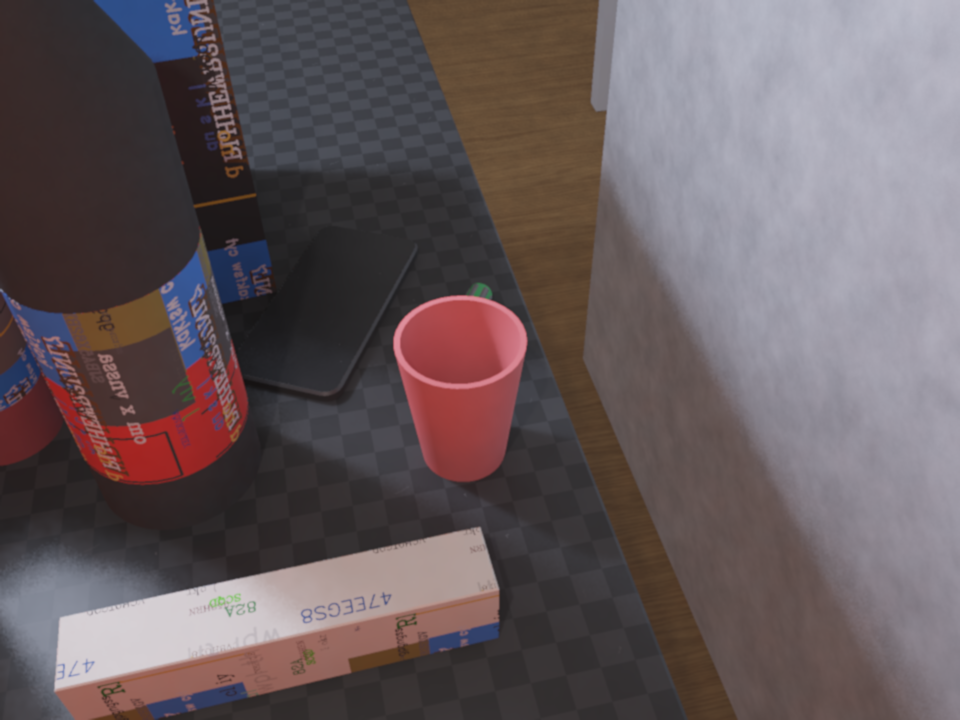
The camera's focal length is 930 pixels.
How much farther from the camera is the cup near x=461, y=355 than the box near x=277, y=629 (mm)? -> 111mm farther.
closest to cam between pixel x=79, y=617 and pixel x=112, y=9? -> The closer one is pixel x=79, y=617.
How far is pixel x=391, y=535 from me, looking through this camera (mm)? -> Pixel x=391, y=535 sits about 489mm away.
